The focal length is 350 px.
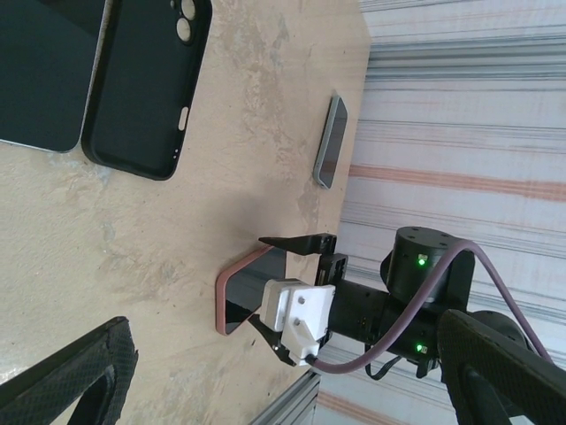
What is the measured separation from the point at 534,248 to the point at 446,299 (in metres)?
0.464

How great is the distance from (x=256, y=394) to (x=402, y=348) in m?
0.267

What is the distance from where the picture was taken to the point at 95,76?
0.676 feet

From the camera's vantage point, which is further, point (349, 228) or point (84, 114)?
point (349, 228)

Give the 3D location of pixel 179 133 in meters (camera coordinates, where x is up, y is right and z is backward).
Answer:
(0.061, -0.079, -0.272)

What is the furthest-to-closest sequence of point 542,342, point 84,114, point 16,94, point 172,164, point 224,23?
point 542,342 → point 224,23 → point 172,164 → point 84,114 → point 16,94

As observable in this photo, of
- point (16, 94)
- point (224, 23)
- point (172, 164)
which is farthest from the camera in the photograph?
point (224, 23)

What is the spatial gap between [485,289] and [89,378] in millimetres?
754

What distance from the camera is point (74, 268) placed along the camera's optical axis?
214 millimetres

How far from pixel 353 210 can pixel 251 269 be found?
448 mm

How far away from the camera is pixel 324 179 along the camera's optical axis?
1.882 feet

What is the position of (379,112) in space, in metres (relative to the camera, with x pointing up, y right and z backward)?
(0.222, 0.229, -0.786)

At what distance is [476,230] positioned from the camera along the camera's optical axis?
26.99 inches

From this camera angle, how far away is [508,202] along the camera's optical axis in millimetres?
667

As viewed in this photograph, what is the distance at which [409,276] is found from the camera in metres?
0.311

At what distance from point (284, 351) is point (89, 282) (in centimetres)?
17.4

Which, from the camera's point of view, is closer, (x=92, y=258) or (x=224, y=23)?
(x=92, y=258)

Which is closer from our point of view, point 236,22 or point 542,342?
point 236,22

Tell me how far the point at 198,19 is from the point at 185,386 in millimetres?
332

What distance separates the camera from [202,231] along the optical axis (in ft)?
1.065

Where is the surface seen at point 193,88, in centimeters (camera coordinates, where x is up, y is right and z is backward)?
(9.7, -6.9, -27.4)

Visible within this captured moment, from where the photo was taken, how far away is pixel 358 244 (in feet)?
2.559

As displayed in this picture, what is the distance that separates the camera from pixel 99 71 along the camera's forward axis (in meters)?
0.207
